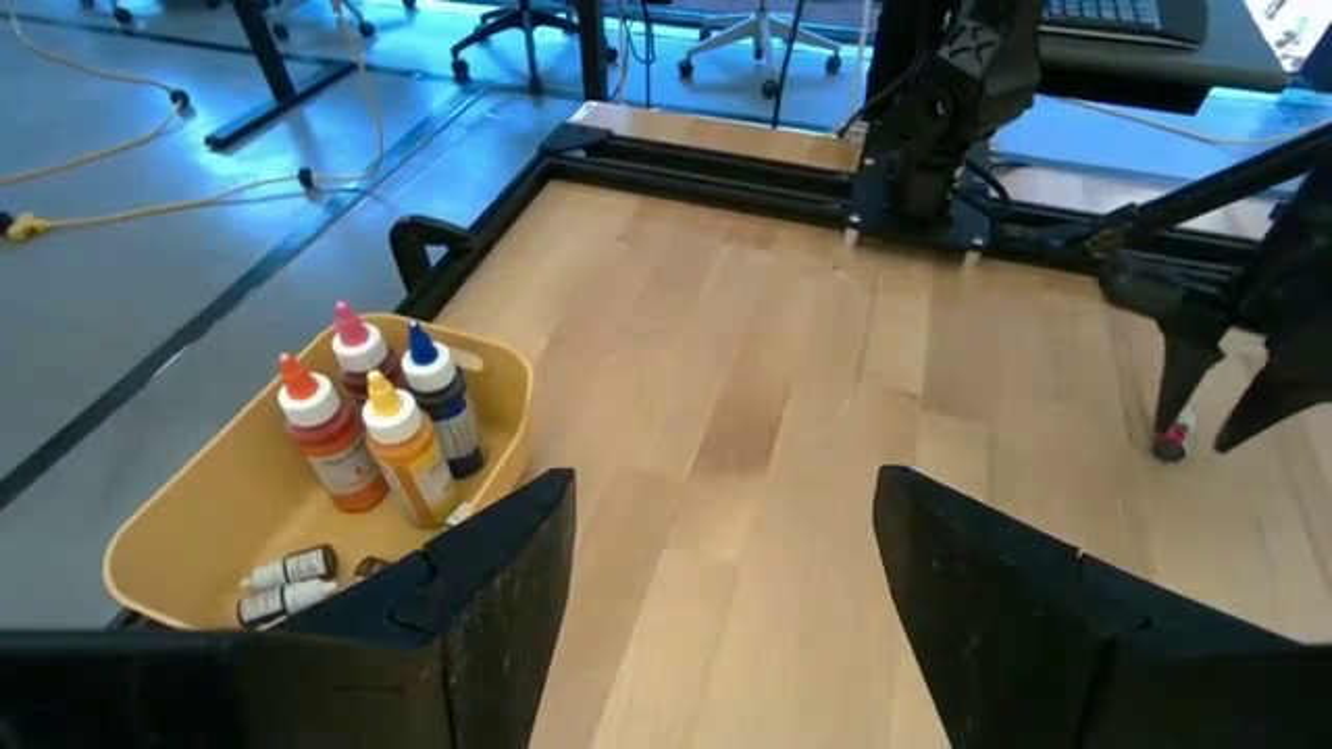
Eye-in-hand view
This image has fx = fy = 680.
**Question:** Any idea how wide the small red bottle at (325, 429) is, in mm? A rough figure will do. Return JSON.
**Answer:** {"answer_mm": 34}

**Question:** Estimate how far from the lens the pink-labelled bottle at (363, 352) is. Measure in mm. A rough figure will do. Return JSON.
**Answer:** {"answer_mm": 384}

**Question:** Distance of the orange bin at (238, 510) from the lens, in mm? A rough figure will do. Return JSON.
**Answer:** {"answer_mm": 378}

